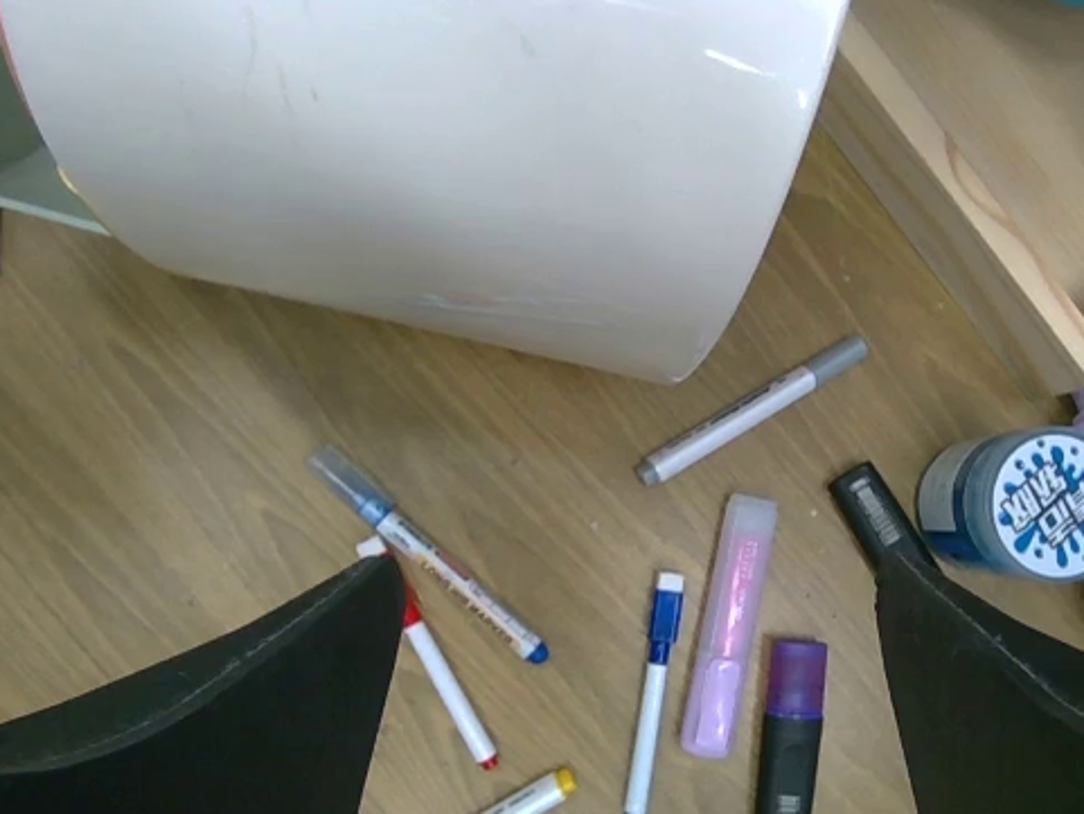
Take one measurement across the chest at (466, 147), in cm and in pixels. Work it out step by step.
Actual size ≈ 17.1 cm
Edges: (48, 147), (803, 147)
Size in pixels = 803 − 48 = 755 px
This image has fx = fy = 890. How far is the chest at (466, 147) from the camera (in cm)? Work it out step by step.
Distance = focal length × actual size / size in pixels = 890 × 17.1 / 755 = 20.2 cm
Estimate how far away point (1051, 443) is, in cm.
36.2
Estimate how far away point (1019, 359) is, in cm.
42.1
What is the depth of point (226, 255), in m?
0.24
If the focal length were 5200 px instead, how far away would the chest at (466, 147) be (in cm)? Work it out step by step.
Distance = focal length × actual size / size in pixels = 5200 × 17.1 / 755 = 117.8 cm
